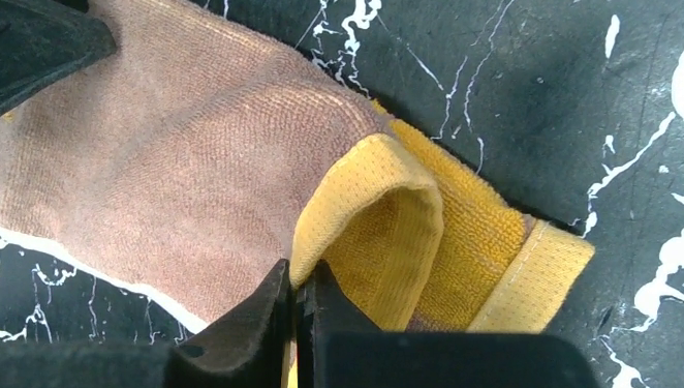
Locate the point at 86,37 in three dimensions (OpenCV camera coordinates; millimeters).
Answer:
(-92, -56, 159)

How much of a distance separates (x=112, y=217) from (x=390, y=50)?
0.437 feet

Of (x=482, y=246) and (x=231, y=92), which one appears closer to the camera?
(x=482, y=246)

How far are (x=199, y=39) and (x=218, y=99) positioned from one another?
2.2 cm

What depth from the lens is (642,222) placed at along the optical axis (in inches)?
5.03

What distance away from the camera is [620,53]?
12.2 cm

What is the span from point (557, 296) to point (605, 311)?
28 millimetres

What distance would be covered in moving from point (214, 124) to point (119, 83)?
0.173 ft

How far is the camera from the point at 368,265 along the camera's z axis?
145mm

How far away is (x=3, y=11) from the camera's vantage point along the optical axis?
0.452ft

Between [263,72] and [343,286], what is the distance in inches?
2.96

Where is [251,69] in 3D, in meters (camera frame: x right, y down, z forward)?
(-0.031, -0.042, 0.152)

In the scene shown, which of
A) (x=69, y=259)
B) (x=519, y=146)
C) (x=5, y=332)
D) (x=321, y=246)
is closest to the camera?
(x=321, y=246)

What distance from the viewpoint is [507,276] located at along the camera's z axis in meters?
0.124

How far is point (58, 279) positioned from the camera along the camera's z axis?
25.2 cm

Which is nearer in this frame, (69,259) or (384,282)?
(384,282)

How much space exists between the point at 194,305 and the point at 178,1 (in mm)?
117

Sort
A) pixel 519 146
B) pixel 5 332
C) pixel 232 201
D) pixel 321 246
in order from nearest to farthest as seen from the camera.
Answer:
pixel 321 246 < pixel 519 146 < pixel 232 201 < pixel 5 332

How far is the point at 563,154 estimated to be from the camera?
132mm

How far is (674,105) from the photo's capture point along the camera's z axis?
12.0 cm

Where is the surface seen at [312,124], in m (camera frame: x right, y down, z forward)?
(-0.009, -0.020, 0.134)

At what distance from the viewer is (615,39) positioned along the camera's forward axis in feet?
0.400

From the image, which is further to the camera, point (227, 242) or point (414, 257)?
point (227, 242)
